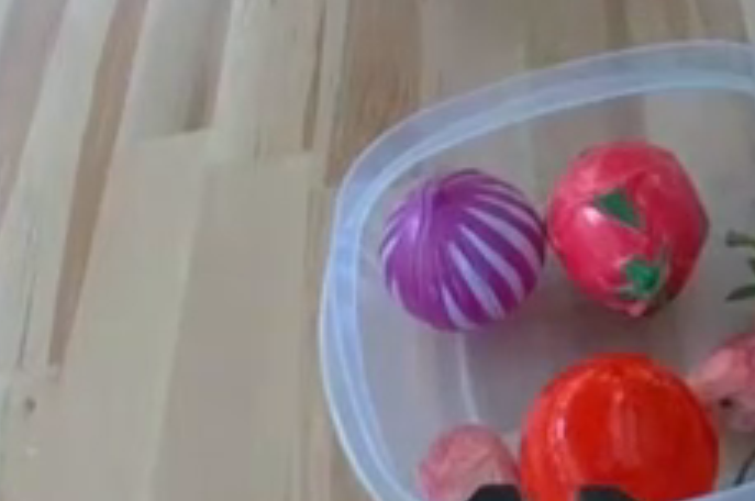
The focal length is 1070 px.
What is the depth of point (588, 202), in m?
0.318
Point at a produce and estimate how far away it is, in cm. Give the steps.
Position in the image: (466, 225)
Edge pixels: (407, 308), (523, 191)
Size in the image = sqrt((523 - 407)**2 + (308 - 191)**2) = 165 px
Physical size ~ 5.2 cm
Distance from the camera = focal length * physical size / size in the image = 1070 * 5.2 / 165 = 33.7 cm
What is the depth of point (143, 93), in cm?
47.4
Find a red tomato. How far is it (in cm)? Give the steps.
Position in the image: (618, 430)
Edge pixels: (523, 446), (706, 420)
Size in the image = sqrt((706 - 523)**2 + (446 - 420)**2) = 185 px
Physical size ~ 5.1 cm
Distance from the camera = focal length * physical size / size in the image = 1070 * 5.1 / 185 = 29.5 cm
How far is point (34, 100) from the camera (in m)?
0.487
